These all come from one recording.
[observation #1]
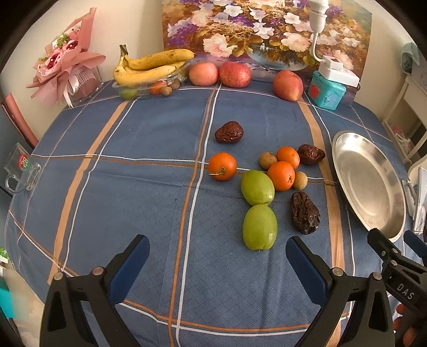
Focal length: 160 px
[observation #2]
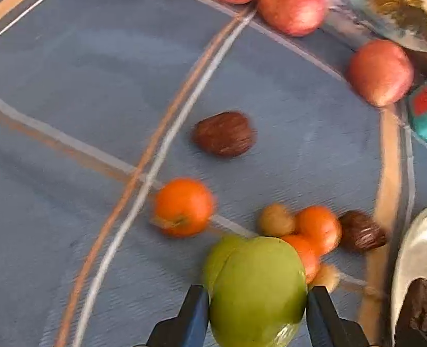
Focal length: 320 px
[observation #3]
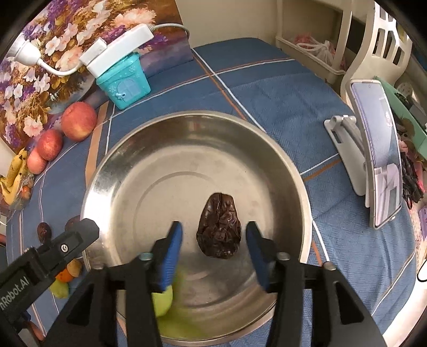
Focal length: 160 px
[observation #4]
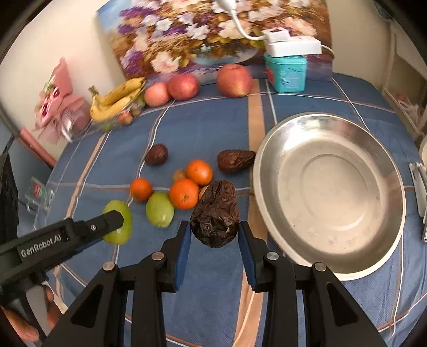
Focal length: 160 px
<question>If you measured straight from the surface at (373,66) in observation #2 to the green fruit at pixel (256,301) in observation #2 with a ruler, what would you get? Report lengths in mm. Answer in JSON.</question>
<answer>{"result_mm": 300}</answer>
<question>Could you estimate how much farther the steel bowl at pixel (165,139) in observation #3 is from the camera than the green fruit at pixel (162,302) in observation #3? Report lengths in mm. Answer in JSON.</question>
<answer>{"result_mm": 79}</answer>
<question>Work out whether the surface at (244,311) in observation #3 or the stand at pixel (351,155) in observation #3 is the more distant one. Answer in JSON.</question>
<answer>{"result": "stand at pixel (351,155) in observation #3"}</answer>
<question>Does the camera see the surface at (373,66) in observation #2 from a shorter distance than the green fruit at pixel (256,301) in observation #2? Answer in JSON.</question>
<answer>{"result": false}</answer>
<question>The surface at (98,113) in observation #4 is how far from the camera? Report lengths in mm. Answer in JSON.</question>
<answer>{"result_mm": 360}</answer>
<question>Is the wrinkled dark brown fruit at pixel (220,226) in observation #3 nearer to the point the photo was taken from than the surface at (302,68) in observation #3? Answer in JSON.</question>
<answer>{"result": true}</answer>
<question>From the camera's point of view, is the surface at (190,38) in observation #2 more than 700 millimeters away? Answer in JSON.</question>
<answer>{"result": false}</answer>
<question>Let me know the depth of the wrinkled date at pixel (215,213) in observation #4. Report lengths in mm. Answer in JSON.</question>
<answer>{"result_mm": 106}</answer>
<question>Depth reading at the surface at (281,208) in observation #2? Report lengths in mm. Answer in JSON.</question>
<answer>{"result_mm": 214}</answer>
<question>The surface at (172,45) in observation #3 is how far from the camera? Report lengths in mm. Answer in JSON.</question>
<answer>{"result_mm": 232}</answer>
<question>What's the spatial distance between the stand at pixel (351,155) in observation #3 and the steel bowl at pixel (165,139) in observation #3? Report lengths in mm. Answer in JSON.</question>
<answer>{"result_mm": 229}</answer>
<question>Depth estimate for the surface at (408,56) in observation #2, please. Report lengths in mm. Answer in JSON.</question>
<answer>{"result_mm": 355}</answer>
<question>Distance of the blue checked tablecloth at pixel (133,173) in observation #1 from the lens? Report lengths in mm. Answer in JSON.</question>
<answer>{"result_mm": 226}</answer>
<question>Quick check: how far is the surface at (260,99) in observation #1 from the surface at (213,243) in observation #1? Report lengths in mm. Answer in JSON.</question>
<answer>{"result_mm": 305}</answer>
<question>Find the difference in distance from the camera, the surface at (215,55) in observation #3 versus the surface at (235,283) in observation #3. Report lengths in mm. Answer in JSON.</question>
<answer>{"result_mm": 144}</answer>
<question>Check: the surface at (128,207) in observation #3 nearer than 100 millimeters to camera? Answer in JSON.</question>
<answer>{"result": false}</answer>
